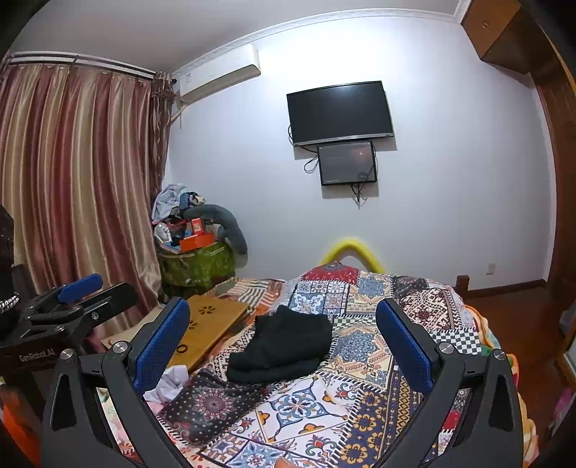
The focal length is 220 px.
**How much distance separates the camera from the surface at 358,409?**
11.8 inches

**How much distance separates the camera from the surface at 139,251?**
63.1 inches

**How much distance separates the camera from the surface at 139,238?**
63.6 inches

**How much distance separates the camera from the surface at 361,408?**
11.9 inches

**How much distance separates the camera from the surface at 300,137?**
59.3 inches

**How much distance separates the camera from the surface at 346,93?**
51.3 inches

